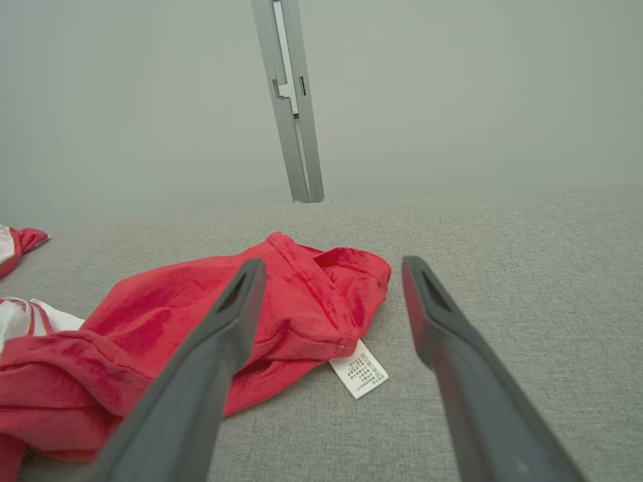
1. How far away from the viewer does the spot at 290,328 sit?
Around 21.4 cm
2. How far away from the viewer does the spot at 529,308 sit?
Around 24.8 cm
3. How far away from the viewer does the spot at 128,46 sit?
Around 66.8 cm
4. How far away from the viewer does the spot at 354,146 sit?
Around 71.3 cm
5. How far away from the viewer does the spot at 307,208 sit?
Around 44.9 cm
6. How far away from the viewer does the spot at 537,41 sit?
Around 57.4 cm
